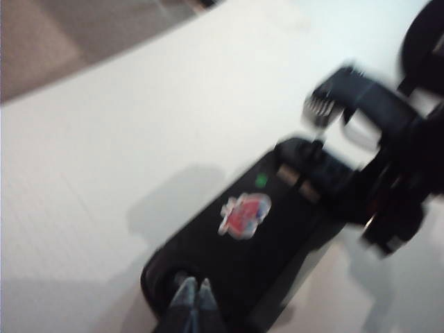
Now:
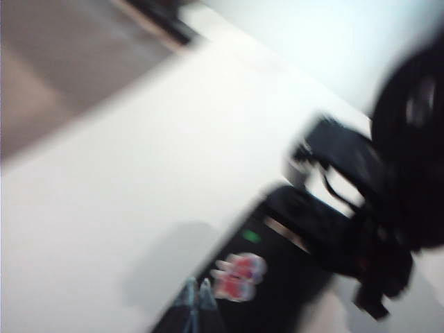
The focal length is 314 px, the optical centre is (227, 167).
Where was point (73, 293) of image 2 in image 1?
[82, 219]
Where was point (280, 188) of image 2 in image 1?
[293, 138]
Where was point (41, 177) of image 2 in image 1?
[54, 109]
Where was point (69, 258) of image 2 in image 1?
[79, 187]
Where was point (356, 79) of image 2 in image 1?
[380, 37]
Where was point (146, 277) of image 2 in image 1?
[153, 211]
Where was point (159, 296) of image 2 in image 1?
[165, 229]
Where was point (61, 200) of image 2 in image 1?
[72, 132]
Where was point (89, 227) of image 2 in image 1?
[99, 160]
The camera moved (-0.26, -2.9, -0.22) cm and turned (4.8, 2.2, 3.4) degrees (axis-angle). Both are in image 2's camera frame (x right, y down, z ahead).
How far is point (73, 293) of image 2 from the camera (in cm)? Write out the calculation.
In image 1: (82, 219)
Lens distortion: small
With the camera's turn undone = (82, 219) rotated by (-4.8, -2.2, -3.4) degrees = (68, 257)
Parallax in y = 257 - 293 = -36 px
Pixels from centre = 257 - 167 = 90 px
Depth = (focal length × move down - pixels from centre × move ahead) / parallax = (314 × (-2.9) - 90 × (-0.22)) / (-36) = (-910.6 - (-19.8)) / (-36) = -890.8 / (-36) = 24.7 cm
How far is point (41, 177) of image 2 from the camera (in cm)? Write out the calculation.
In image 1: (54, 109)
Lens distortion: small
With the camera's turn undone = (54, 109) rotated by (-4.8, -2.2, -3.4) degrees = (37, 146)
Parallax in y = 146 - 177 = -31 px
Pixels from centre = 146 - 167 = -21 px
Depth = (focal length × move down - pixels from centre × move ahead) / parallax = (314 × (-2.9) - (-21) × (-0.22)) / (-31) = (-910.6 - 4.62) / (-31) = -915.22 / (-31) = 29.5 cm
